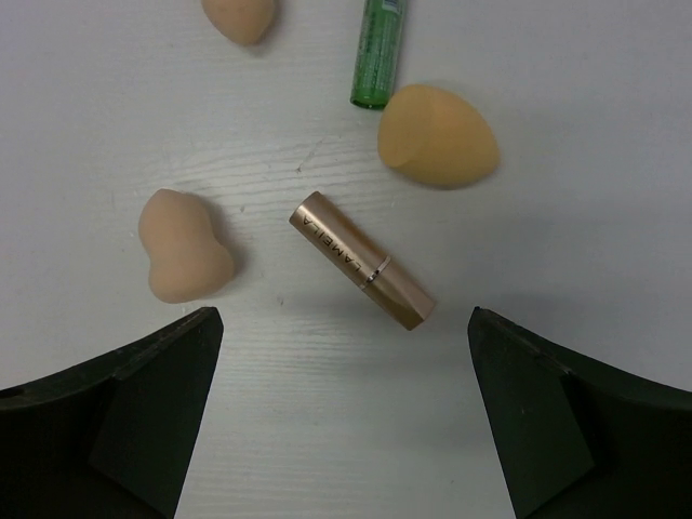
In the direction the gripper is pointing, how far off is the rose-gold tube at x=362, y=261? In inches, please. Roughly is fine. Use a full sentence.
The gripper's remaining advance to be level with the rose-gold tube at x=362, y=261 is 2 inches.
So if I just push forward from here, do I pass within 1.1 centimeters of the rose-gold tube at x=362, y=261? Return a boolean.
False
